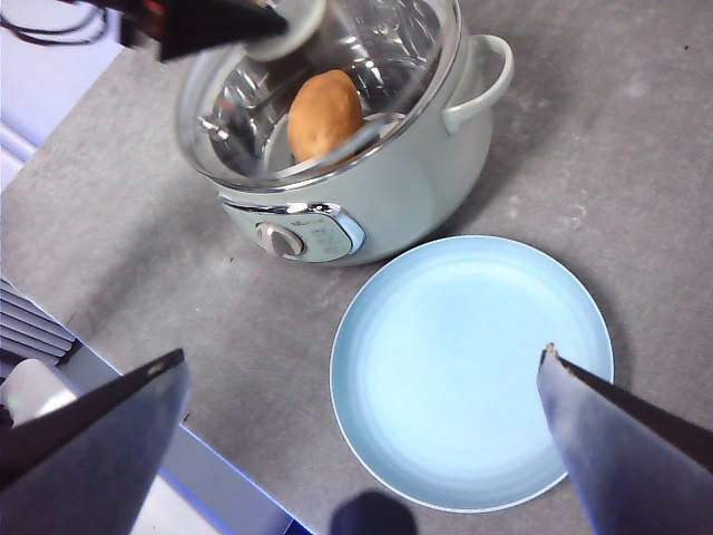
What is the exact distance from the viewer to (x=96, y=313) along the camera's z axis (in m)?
0.554

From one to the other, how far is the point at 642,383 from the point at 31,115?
4.769 feet

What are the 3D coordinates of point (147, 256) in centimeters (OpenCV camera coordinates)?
(-24.4, -1.0, 56.4)

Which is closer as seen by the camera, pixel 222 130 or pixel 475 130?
pixel 475 130

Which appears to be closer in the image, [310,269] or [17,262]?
[310,269]

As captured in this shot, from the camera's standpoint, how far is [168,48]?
13.09 inches

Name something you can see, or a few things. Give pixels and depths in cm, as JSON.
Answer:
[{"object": "potato", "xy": [323, 113], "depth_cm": 41.0}]

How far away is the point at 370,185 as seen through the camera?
0.349 meters

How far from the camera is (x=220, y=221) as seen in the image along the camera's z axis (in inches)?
21.59

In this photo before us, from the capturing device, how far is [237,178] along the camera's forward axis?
1.223 ft

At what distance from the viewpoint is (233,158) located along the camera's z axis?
431mm

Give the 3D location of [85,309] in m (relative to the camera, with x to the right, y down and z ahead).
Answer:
(-0.313, 0.048, 0.564)

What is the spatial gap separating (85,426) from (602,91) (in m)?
0.473

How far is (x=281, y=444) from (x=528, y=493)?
19.3 cm

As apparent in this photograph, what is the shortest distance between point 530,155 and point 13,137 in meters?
1.343

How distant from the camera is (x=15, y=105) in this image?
123.1 centimetres

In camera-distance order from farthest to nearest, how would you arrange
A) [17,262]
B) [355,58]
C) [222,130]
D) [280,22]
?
[17,262], [355,58], [222,130], [280,22]

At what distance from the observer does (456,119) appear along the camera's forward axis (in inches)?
13.62
